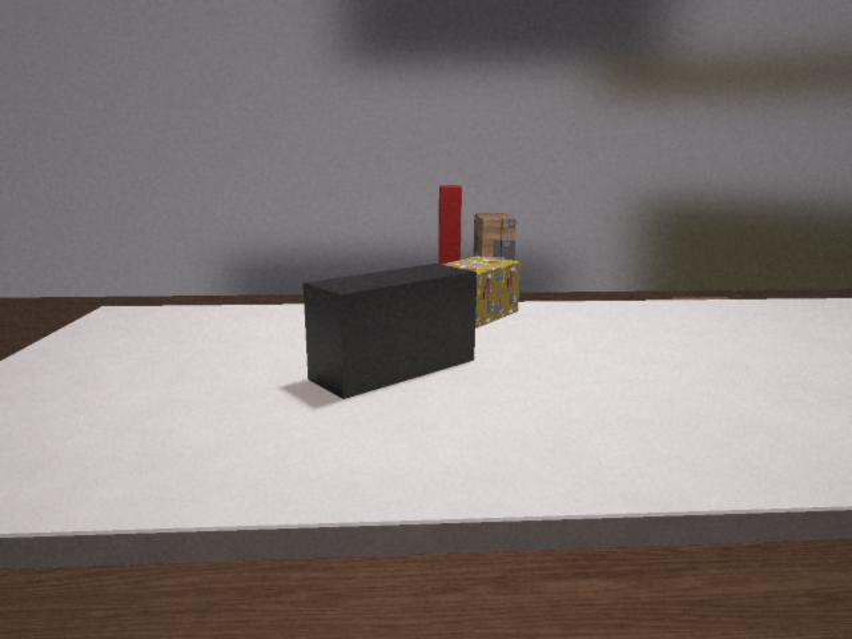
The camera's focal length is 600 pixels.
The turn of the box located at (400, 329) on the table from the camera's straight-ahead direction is 50 deg.
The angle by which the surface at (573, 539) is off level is 90 deg.
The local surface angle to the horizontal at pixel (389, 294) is 89 deg.
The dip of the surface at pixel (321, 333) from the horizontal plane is 90 deg.
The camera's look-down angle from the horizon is 16 deg.
